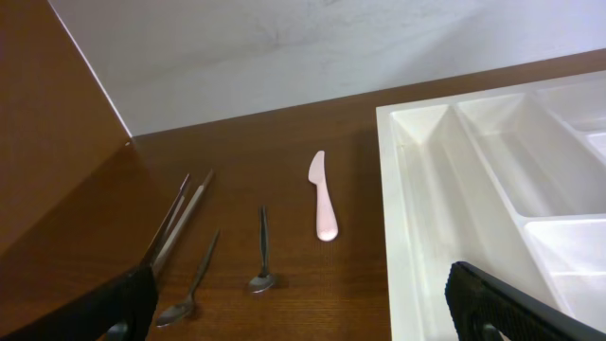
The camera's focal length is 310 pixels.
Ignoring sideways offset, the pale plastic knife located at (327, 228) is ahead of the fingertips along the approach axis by 18.9 centimeters.
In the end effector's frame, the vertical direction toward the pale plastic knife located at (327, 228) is down.
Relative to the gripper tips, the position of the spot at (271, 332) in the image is lower.
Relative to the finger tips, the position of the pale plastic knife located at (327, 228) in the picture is higher.
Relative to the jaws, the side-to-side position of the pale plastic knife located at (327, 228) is 2.4 centimeters right.
